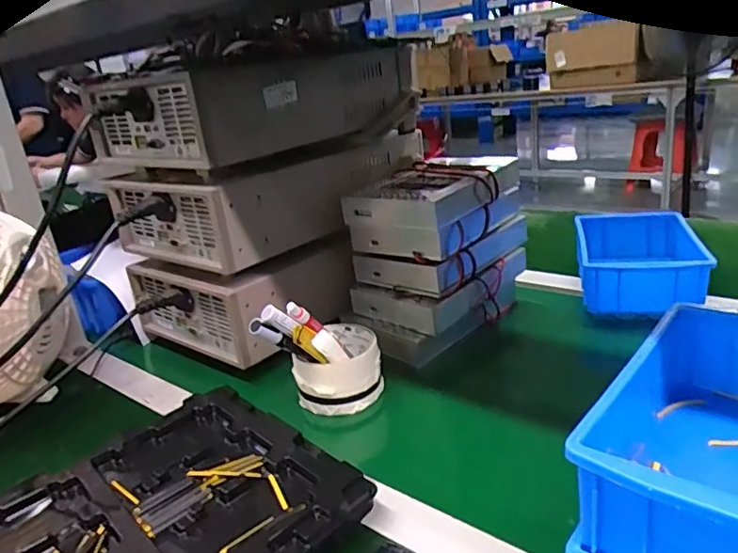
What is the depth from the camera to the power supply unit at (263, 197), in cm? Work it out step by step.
Opposite edges: (110, 208), (421, 158)
Real size parallel to the image plane ≈ 38.6 cm
Apparent size = sqrt((421 - 110)^2 + (208 - 158)^2) = 315 px
Focal length ≈ 580 px
Depth = focal length * real size / apparent size = 580 * 38.6 / 315 = 71.1 cm
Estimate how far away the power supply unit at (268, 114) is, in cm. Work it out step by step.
Opposite edges: (90, 132), (411, 91)
Real size parallel to the image plane ≈ 38.2 cm
Apparent size = sqrt((411 - 90)^2 + (132 - 91)^2) = 324 px
Depth = focal length * real size / apparent size = 580 * 38.2 / 324 = 68.4 cm
